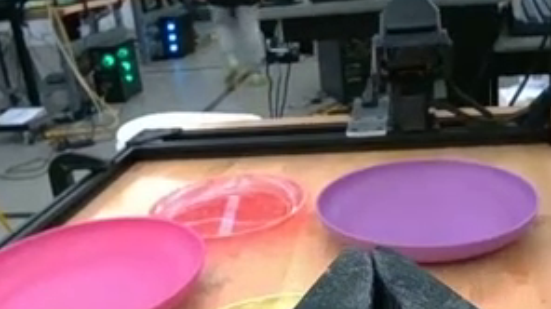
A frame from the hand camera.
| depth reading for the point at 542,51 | 987 mm |
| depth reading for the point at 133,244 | 543 mm |
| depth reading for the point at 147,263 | 515 mm |
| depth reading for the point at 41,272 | 518 mm |
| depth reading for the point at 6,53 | 5055 mm |
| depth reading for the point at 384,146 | 745 mm |
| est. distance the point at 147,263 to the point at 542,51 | 776 mm |
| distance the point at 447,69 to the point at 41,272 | 492 mm |
